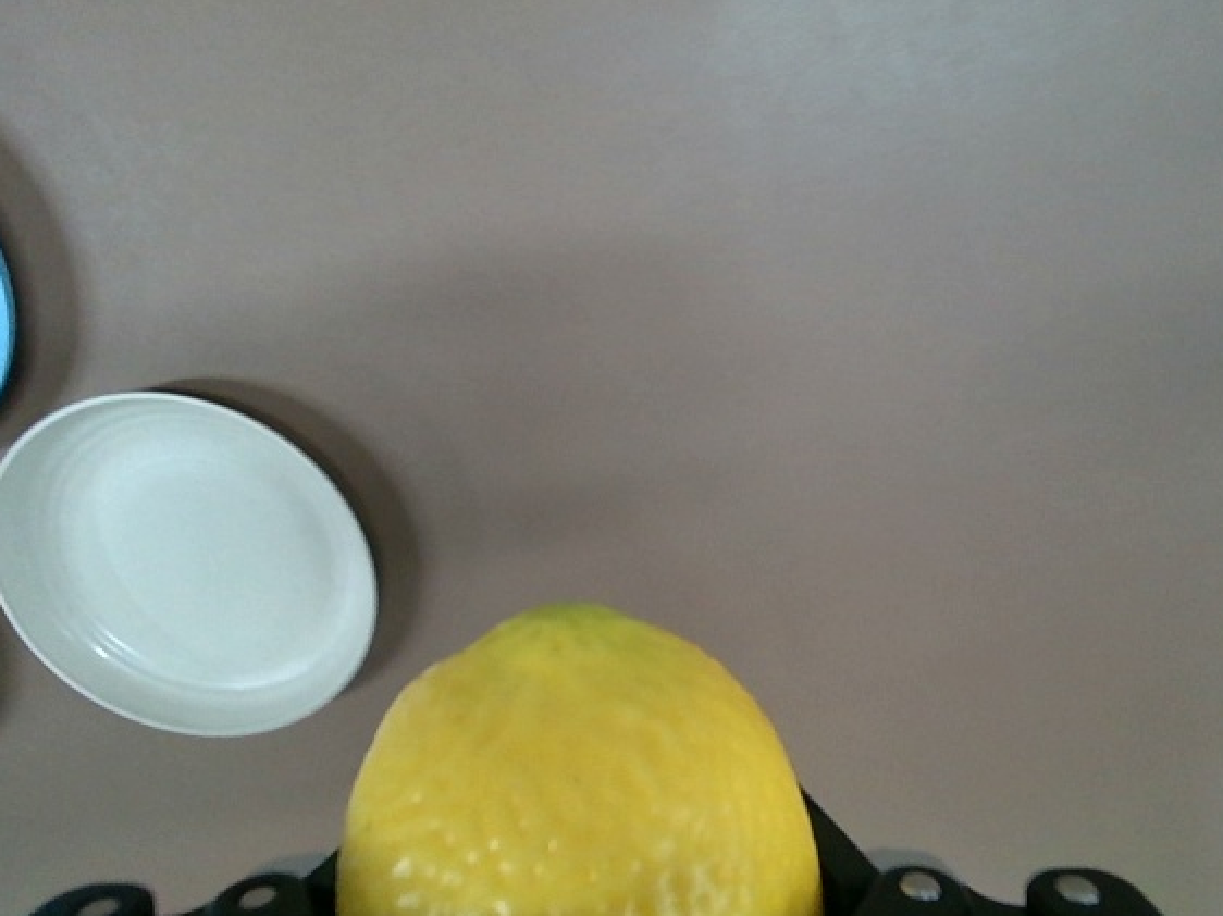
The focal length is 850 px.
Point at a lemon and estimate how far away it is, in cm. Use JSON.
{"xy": [577, 812], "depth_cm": 10.0}
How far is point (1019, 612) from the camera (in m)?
0.462
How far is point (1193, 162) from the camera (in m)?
0.377
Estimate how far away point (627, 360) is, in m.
0.409
